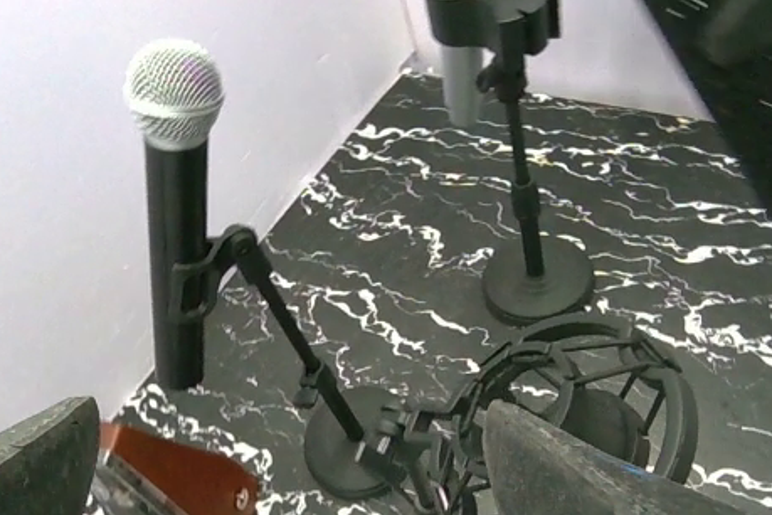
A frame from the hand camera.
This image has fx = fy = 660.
How far in the gripper's pointing direction does the black tripod stand at (507, 17) lie beyond the fingertips (millimeters)?
Answer: 342
Is the gripper currently to the right of the microphone at (174, 95), so that it must move left? Reply YES or NO.
Answer: YES
Say whether the arm needs to shift left or right to align with the black tripod stand at (507, 17).
Answer: right
What is the remaining forward travel for the fingers to reach the microphone at (174, 95) (millimeters)?
Answer: 223
